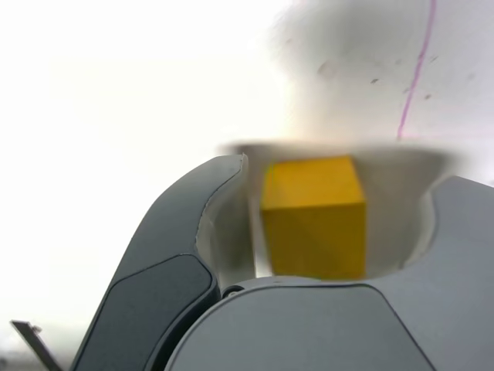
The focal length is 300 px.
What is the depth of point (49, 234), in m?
0.208
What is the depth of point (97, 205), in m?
0.187
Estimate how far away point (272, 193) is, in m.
0.126
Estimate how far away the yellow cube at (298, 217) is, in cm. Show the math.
Actual span ≈ 3.8 cm
Opposite edges: (262, 217), (365, 217)
Apparent span = 365 - 262 = 103 px
Distance = focal length × actual span / apparent span = 300 × 3.8 / 103 = 11.1 cm
